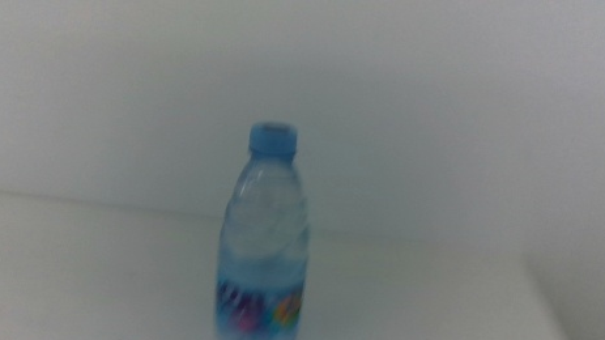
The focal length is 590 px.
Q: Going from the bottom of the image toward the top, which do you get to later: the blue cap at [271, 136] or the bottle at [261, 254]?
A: The blue cap
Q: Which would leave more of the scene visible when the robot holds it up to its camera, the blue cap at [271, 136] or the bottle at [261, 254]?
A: The blue cap
